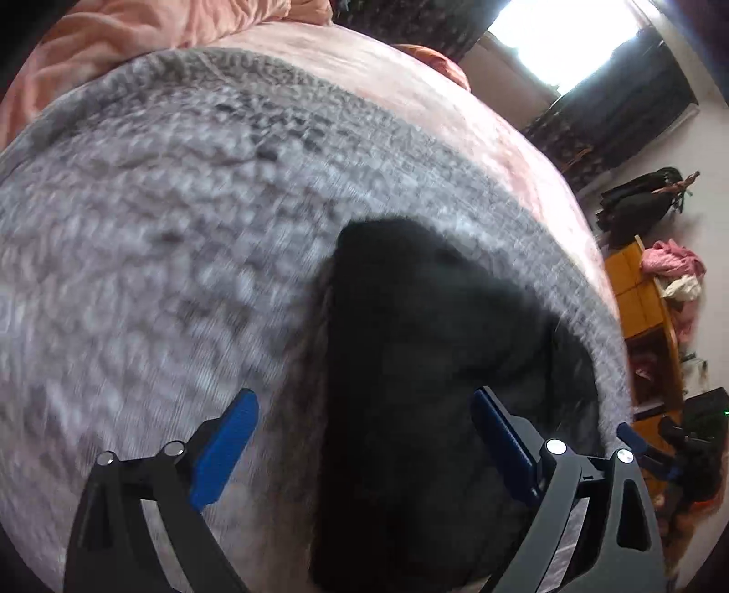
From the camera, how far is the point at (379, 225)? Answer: ~200 mm
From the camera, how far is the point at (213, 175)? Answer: ~201 mm
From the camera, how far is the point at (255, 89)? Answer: ~266 mm
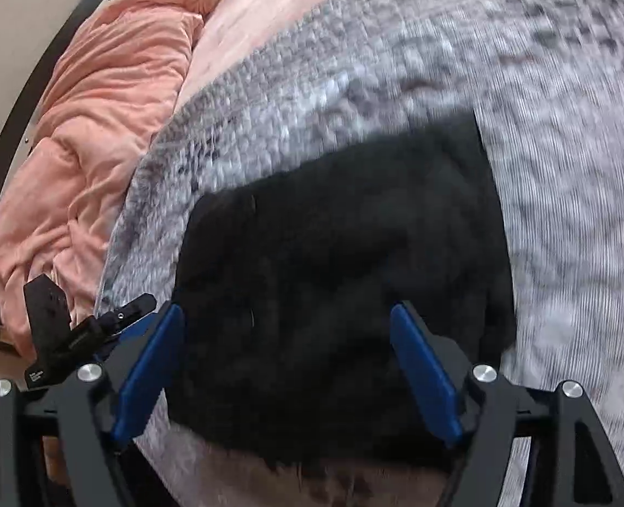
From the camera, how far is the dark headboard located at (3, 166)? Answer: ~882 mm
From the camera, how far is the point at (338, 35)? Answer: ~375 mm
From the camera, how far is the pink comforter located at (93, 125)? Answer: ~663 mm
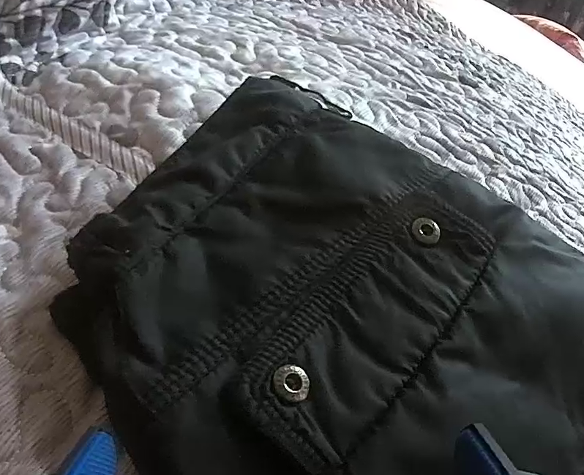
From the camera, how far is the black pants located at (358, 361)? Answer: ~137 mm
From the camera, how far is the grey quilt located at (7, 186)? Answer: ~199 mm
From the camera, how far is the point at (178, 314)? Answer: ~139 mm
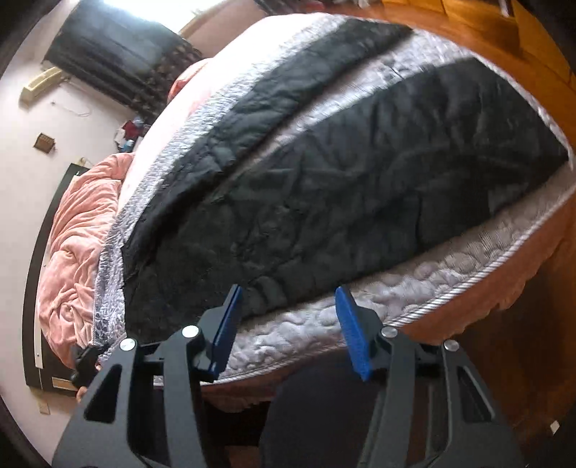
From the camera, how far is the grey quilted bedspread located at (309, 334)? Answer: ~205 mm
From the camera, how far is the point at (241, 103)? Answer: ~415 mm
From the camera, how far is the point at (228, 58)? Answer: ~839 mm
